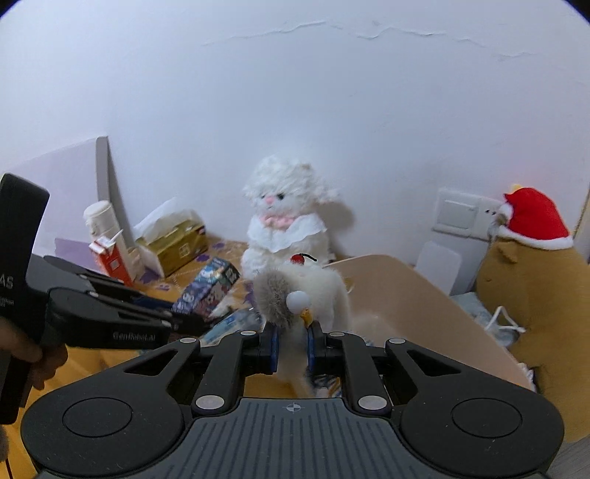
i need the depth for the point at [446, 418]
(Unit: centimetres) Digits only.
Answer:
4.6
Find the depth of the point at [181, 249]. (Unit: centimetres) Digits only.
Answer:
53.8
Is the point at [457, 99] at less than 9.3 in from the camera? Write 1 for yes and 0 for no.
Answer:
0
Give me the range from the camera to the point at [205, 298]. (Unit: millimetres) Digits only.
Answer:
230
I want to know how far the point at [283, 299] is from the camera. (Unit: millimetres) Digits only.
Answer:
120
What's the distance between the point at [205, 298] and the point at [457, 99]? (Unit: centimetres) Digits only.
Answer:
47.9
